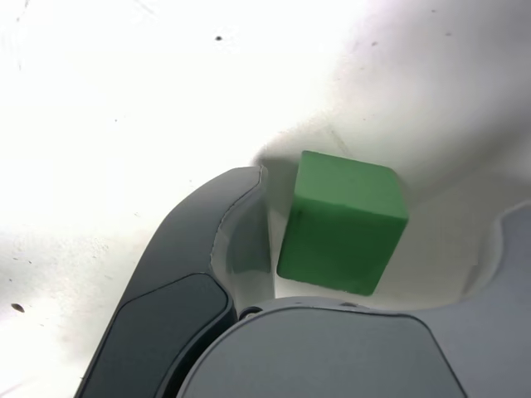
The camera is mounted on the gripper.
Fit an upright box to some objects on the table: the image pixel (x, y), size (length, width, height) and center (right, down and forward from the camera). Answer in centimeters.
1. green cube: [348, 217]; [3.9, 3.7, 4.2]; [2.9, 0.7, 13.4] cm

